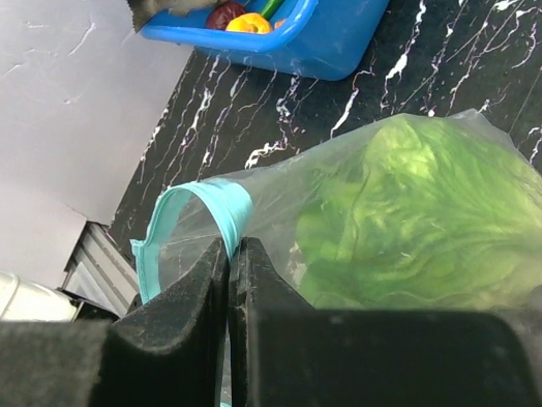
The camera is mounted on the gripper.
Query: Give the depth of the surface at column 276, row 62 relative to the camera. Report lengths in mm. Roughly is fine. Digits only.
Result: 474
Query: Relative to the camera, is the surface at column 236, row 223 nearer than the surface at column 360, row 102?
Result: yes
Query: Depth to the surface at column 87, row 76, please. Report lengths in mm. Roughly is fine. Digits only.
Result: 665
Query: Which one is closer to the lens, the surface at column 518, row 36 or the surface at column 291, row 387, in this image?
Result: surface at column 291, row 387
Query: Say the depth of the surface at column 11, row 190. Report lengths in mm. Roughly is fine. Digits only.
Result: 659
